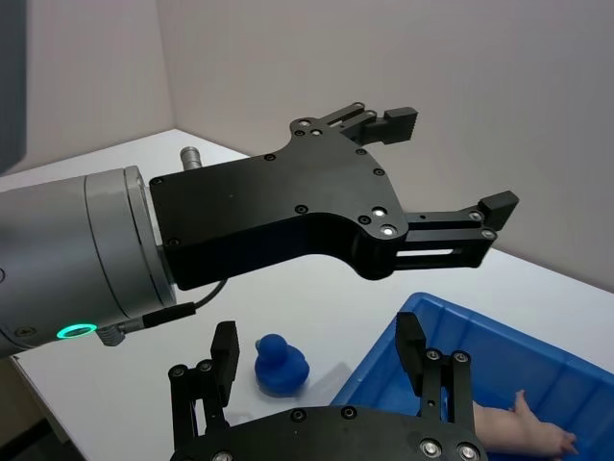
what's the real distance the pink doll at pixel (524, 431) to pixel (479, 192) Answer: approx. 33.0 cm
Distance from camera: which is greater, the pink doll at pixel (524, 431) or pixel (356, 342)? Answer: pixel (356, 342)
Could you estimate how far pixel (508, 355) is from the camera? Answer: approx. 31.8 cm
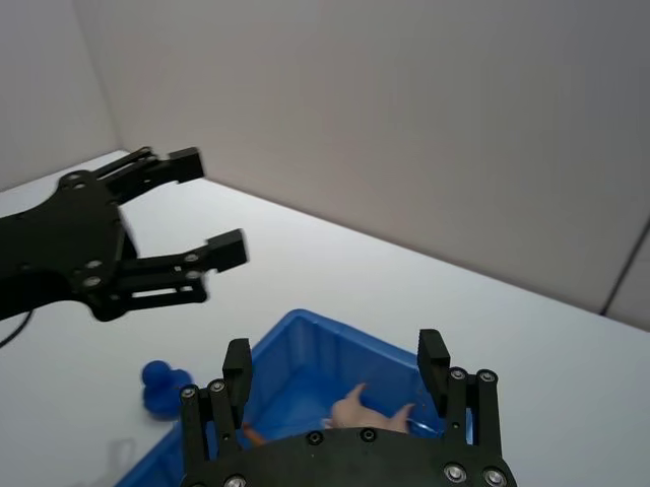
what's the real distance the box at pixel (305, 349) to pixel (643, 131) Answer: approx. 37.2 cm
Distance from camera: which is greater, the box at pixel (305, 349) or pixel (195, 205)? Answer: pixel (195, 205)
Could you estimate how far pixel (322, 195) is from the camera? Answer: approx. 64.3 cm
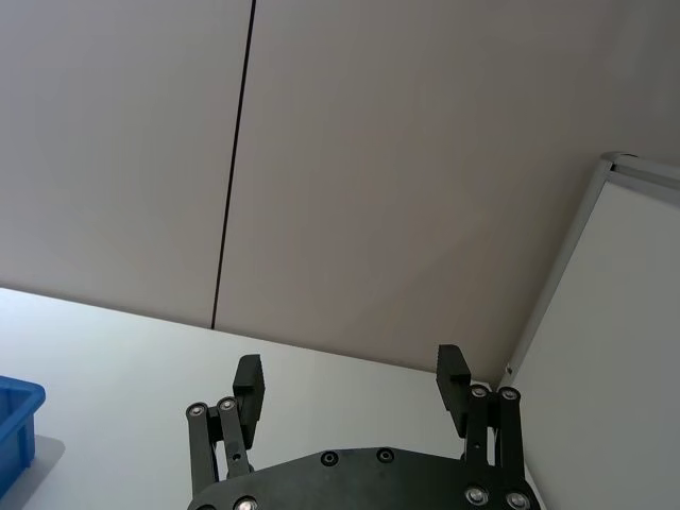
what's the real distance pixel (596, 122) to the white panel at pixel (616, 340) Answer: approx. 24.9 cm
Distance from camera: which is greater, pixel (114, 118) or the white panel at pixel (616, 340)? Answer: pixel (114, 118)
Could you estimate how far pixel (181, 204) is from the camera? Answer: approx. 54.4 cm
